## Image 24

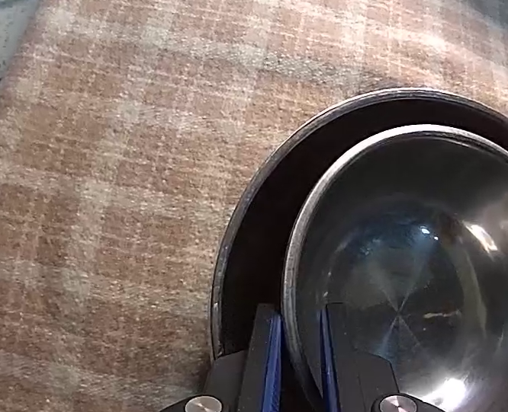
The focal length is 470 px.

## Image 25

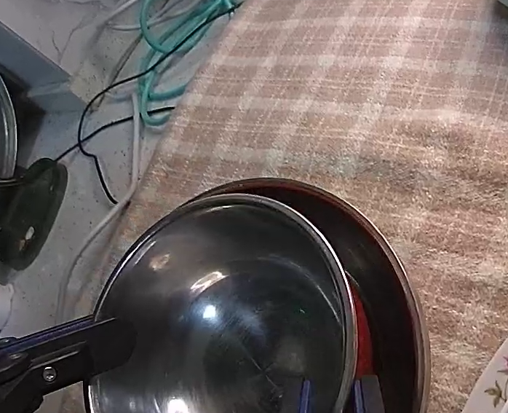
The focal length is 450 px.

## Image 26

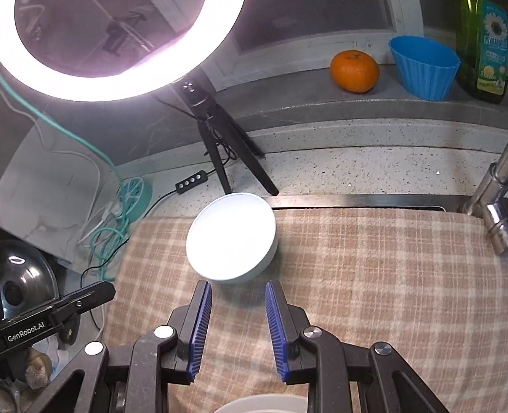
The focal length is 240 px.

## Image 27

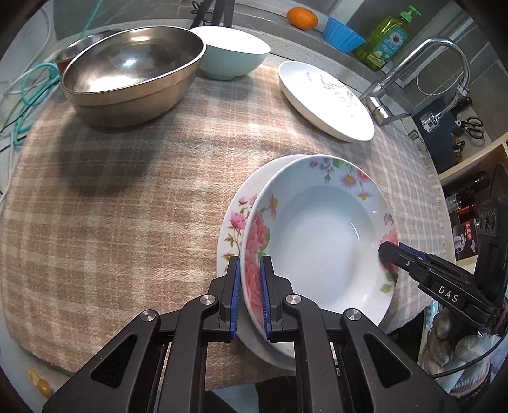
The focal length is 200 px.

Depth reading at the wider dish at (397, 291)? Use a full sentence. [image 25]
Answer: Along the camera's viewing axis, the wider dish at (397, 291) is 131 mm out.
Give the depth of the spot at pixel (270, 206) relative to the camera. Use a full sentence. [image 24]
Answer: The range from the camera to the spot at pixel (270, 206) is 125 mm.
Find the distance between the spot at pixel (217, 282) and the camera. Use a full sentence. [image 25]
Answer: Looking through the camera, the spot at pixel (217, 282) is about 181 mm away.
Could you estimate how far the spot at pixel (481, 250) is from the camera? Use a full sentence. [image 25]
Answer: The spot at pixel (481, 250) has a depth from the camera of 187 mm.
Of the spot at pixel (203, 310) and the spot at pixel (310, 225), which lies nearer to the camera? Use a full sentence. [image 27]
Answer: Weighing the spot at pixel (203, 310) against the spot at pixel (310, 225) for camera distance, the nearer is the spot at pixel (203, 310).
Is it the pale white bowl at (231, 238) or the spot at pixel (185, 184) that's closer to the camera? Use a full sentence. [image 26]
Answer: In the depth comparison of the pale white bowl at (231, 238) and the spot at pixel (185, 184), the closer one is the pale white bowl at (231, 238).
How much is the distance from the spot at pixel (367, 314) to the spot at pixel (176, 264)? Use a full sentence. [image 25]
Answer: distance from the spot at pixel (367, 314) to the spot at pixel (176, 264) is roughly 84 mm
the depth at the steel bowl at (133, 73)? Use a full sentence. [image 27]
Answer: Along the camera's viewing axis, the steel bowl at (133, 73) is 147 mm out.
